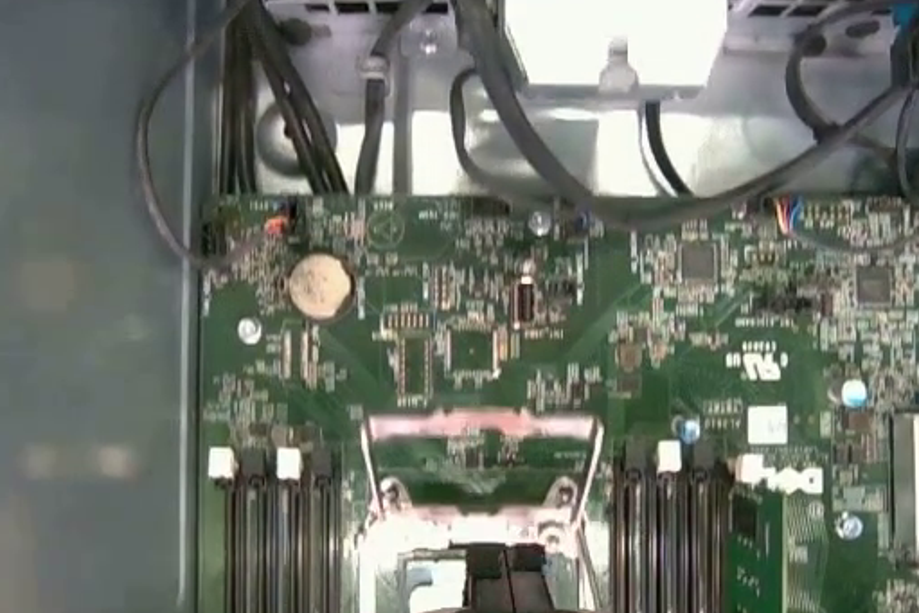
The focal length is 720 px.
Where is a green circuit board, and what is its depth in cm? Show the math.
Location: (475, 367)
Endpoints: (202, 437), (918, 437)
Size in pixels = 918 - 202 = 716 px
Real size ≈ 22.8 cm
Depth = focal length · real size / size in pixels = 720 · 22.8 / 716 = 22.9 cm
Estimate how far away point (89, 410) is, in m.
0.169
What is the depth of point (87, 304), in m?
0.167
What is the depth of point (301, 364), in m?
0.231
